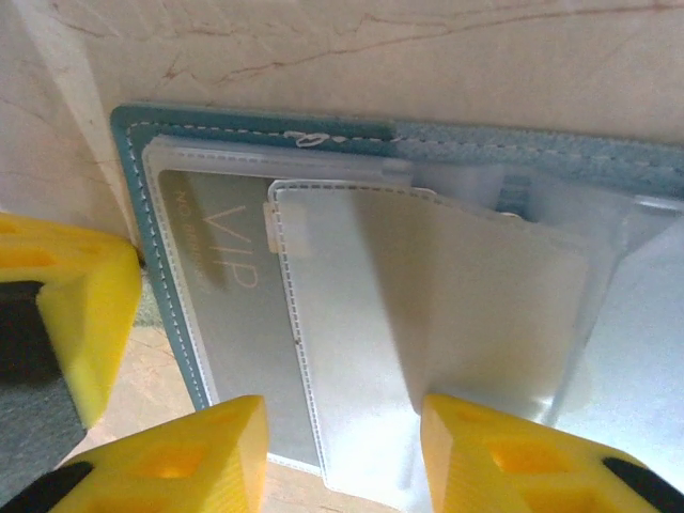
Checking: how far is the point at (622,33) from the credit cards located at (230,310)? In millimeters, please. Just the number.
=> 86
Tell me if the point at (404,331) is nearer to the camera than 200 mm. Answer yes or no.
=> Yes
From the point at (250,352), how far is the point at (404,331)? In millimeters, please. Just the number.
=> 40
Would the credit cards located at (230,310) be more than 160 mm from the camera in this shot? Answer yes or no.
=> No
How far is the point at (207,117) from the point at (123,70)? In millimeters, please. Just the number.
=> 21
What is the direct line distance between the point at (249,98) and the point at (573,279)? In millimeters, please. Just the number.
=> 65
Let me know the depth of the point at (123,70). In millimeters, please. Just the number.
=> 81
